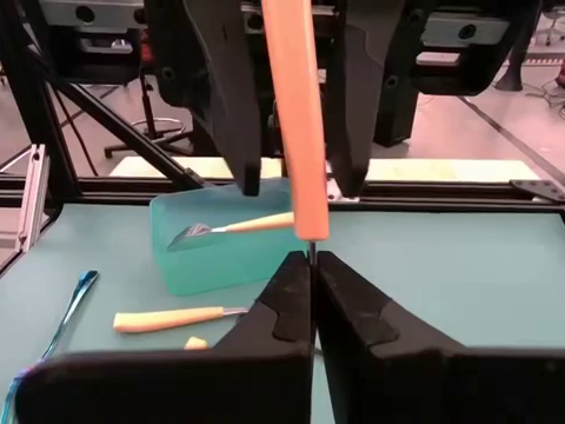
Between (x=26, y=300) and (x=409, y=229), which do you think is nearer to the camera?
(x=26, y=300)

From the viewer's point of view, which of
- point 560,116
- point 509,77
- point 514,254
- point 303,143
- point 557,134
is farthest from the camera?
point 509,77

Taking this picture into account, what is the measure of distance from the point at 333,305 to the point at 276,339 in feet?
0.068

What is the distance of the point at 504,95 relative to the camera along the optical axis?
3916 mm

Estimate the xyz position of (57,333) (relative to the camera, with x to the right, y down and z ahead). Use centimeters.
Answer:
(-23.0, 12.4, 37.7)

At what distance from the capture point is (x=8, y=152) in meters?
2.553

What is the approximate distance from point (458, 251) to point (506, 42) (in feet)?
1.255

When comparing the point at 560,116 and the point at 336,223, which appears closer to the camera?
the point at 336,223

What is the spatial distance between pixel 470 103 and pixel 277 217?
3908mm

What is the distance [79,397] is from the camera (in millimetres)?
34

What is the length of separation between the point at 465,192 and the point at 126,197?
1.733 ft

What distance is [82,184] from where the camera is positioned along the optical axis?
23.86 inches

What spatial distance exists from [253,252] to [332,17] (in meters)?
0.322

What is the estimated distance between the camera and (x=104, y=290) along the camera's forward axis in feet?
1.426

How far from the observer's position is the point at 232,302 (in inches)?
16.53

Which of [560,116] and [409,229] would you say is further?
[560,116]

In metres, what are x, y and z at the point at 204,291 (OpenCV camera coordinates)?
(-0.090, 0.091, 0.433)

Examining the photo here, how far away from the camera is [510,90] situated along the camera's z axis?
4.071 metres

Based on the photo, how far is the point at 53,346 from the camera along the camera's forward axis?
14.47 inches

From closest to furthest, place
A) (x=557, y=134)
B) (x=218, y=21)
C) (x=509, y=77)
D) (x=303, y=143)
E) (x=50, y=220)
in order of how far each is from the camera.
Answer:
1. (x=303, y=143)
2. (x=218, y=21)
3. (x=50, y=220)
4. (x=557, y=134)
5. (x=509, y=77)

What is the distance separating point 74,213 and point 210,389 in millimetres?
622

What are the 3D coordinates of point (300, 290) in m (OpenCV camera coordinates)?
(0.004, 0.016, 0.079)

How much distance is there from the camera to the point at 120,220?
555 mm
